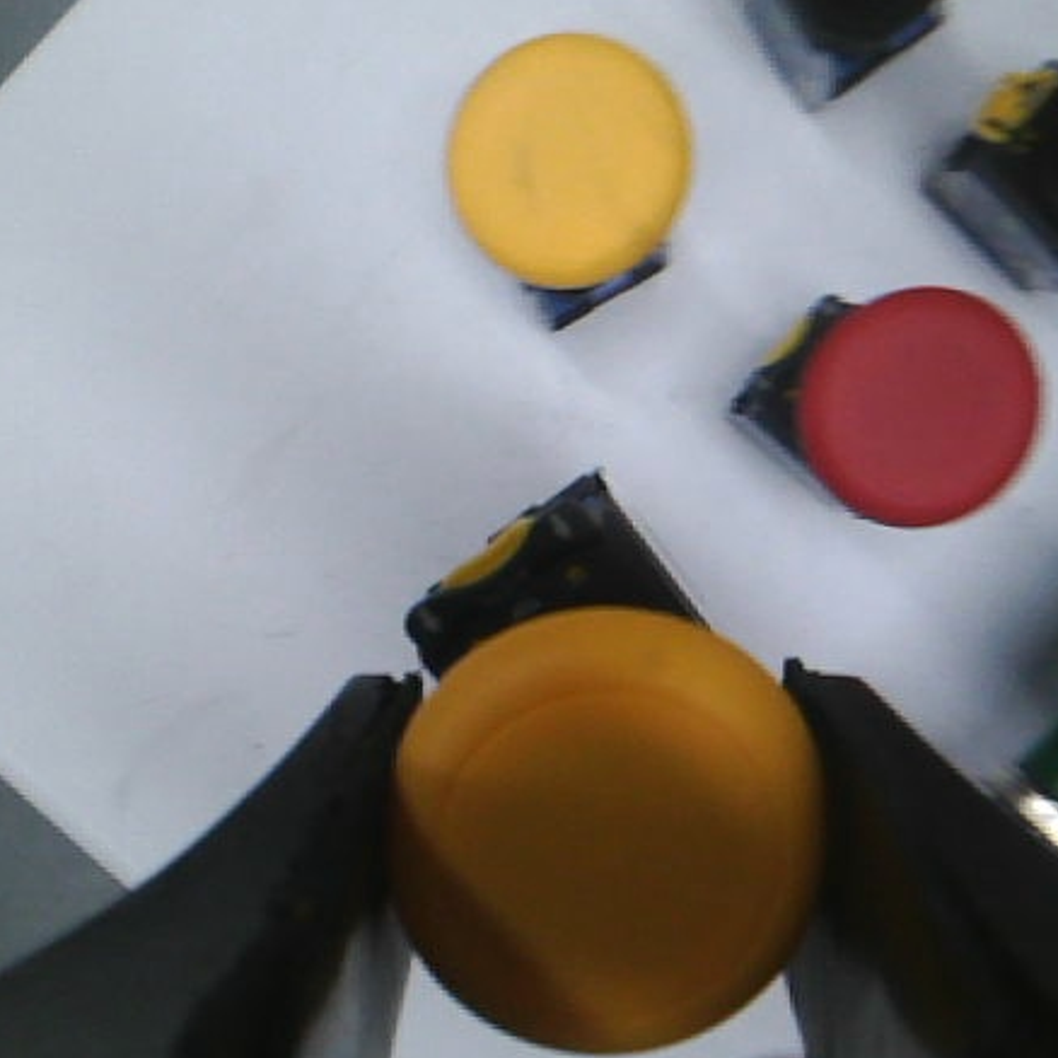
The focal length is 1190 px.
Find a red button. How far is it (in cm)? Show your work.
Position in the image: (919, 402)
Endpoints: (833, 490), (1005, 317)
Apparent size = √((1005 - 833)² + (490 - 317)²) = 244 px
True size ≈ 3.8 cm
Distance = focal length · true size / apparent size = 1190 · 3.8 / 244 = 18.5 cm
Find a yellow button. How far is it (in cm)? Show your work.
Position in the image: (571, 143)
Endpoints: (570, 35), (570, 286)
Apparent size = 286 - 35 = 251 px
True size ≈ 3.8 cm
Distance = focal length · true size / apparent size = 1190 · 3.8 / 251 = 18.0 cm
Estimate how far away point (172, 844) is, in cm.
26.6
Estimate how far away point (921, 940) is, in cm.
7.8
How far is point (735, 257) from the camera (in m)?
0.260
